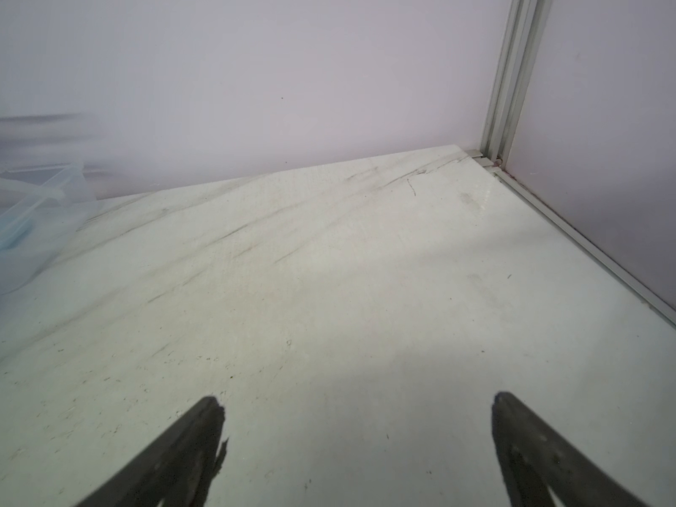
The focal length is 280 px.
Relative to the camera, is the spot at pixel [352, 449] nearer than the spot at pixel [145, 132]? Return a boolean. true
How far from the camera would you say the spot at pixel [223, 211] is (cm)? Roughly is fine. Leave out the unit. 34
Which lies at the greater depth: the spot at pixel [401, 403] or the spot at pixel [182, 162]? spot at pixel [182, 162]
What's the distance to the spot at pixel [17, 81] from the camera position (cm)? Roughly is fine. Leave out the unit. 32
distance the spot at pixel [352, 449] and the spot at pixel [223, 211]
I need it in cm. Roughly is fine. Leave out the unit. 28
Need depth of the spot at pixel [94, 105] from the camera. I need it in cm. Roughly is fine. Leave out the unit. 35
